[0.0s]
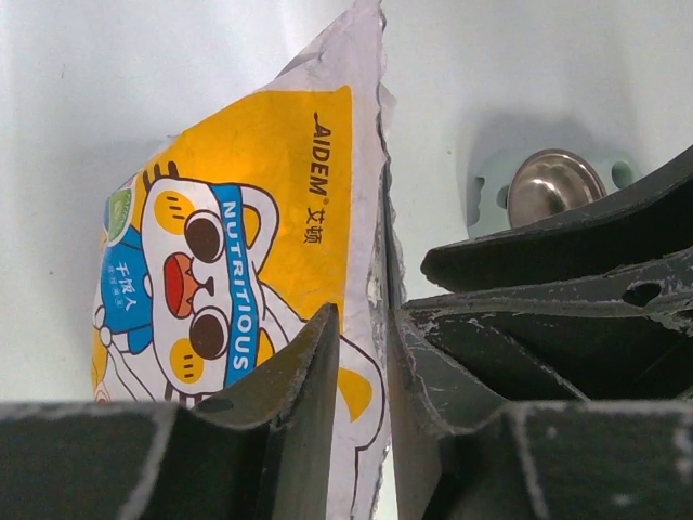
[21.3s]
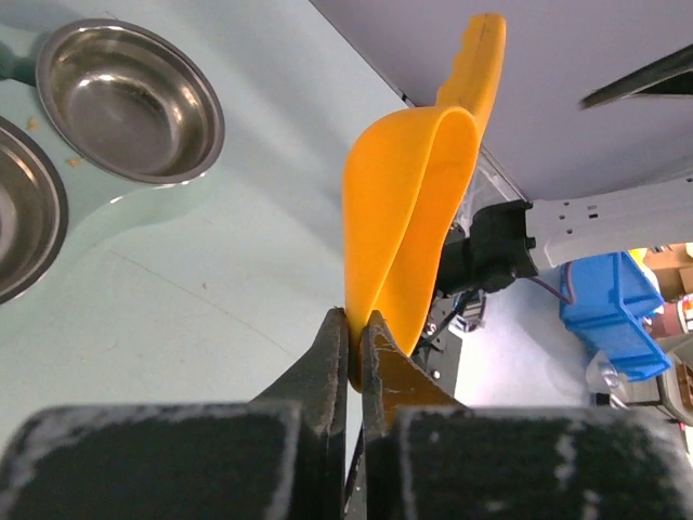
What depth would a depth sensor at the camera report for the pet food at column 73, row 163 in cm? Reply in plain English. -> The depth of the pet food at column 73, row 163 is 31.1 centimetres.
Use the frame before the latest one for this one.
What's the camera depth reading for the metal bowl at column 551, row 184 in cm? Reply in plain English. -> Seen from the camera, the metal bowl at column 551, row 184 lies at a depth of 51.7 centimetres.
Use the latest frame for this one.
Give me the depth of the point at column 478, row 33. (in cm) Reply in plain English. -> The point at column 478, row 33 appears at a camera distance of 24.4 centimetres.
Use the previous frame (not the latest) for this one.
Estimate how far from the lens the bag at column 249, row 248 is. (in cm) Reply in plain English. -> Along the camera's viewing axis, the bag at column 249, row 248 is 21.8 centimetres out.
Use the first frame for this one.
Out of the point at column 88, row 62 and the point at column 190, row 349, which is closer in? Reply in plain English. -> Between the point at column 88, row 62 and the point at column 190, row 349, the one that comes first in depth is the point at column 190, row 349.
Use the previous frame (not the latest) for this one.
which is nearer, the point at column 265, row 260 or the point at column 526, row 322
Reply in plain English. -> Of the point at column 526, row 322 and the point at column 265, row 260, the one nearer the lens is the point at column 526, row 322.
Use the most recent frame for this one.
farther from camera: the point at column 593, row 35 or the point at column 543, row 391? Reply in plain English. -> Given the point at column 593, row 35 and the point at column 543, row 391, the farther one from the lens is the point at column 543, row 391.
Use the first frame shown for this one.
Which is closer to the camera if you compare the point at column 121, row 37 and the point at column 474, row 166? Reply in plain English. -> In the comparison between the point at column 121, row 37 and the point at column 474, row 166, the closer to the camera is the point at column 121, row 37.
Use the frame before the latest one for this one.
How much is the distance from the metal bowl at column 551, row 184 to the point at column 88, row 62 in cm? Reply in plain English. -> The estimated distance from the point at column 88, row 62 to the metal bowl at column 551, row 184 is 47.3 centimetres.
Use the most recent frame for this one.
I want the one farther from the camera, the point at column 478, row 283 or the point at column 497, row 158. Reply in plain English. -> Of the two, the point at column 478, row 283 and the point at column 497, row 158, the farther is the point at column 497, row 158.
